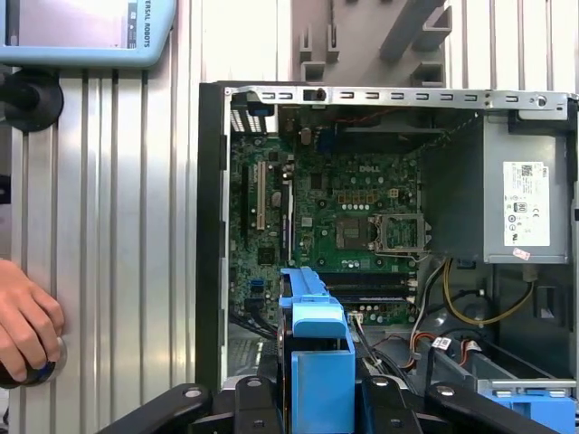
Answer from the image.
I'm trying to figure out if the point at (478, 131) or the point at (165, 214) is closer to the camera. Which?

The point at (478, 131)

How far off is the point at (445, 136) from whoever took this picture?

Approximately 0.401 m

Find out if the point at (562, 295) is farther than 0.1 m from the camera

Yep

